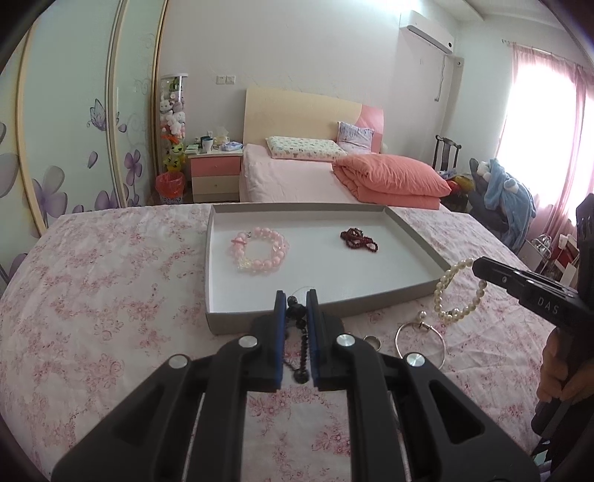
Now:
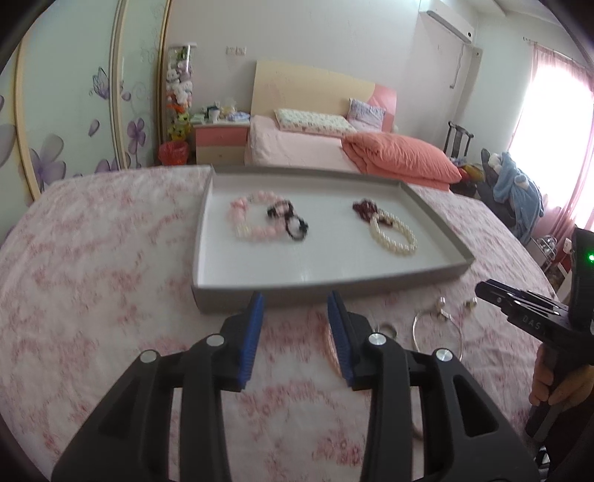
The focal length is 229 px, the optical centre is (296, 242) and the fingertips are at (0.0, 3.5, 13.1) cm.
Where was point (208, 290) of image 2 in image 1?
[219, 316]
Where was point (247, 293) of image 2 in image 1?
[253, 316]
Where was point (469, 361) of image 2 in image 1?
[452, 364]
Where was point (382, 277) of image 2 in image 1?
[367, 296]
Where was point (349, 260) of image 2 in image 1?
[337, 283]
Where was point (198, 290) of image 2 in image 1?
[210, 316]
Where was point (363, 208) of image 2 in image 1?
[349, 236]
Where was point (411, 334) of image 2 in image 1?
[394, 345]
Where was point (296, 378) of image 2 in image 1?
[295, 384]
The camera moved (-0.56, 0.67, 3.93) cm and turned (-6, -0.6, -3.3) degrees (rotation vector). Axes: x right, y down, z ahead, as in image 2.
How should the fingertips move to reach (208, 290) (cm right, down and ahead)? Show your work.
In image 1: (219, 316)
Lens distortion: small
Without the rotation = (219, 316) rotated by (6, 0.6, 3.3) degrees = (220, 286)
Disparity in x = 220 - 208 = 12 px
Pixels from centre = 220 - 296 = -76 px
Depth = (focal length × move right - pixels from centre × move ahead) / disparity = (229 × (-0.56) - (-76) × 3.93) / 12 = (-128.24 - (-298.68)) / 12 = 170.44 / 12 = 14.2 cm
Right of the camera ≈ -5.8 cm
Down from the camera ≈ 3.2 cm
Offset = (right, down, depth) - fingertips = (-5.8, 3.2, 14.2) - (0.0, 3.5, 13.1) = (-5.8, -0.3, 1.1) cm
Is that point where the fingertips would close? no
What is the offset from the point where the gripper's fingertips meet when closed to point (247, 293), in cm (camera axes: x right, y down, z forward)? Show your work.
In image 1: (253, 316)
Lens distortion: small
Without the rotation = (253, 316) rotated by (6, 0.6, 3.3) degrees = (253, 288)
Disparity in x = 253 - 247 = 6 px, too small to triangulate
Depth ≈ 16.0 cm
Right of the camera ≈ -3.5 cm
Down from the camera ≈ 3.8 cm
Offset = (right, down, depth) - fingertips = (-3.5, 3.8, 16.0) - (0.0, 3.5, 13.1) = (-3.5, 0.3, 2.9) cm
Is that point where the fingertips would close? no
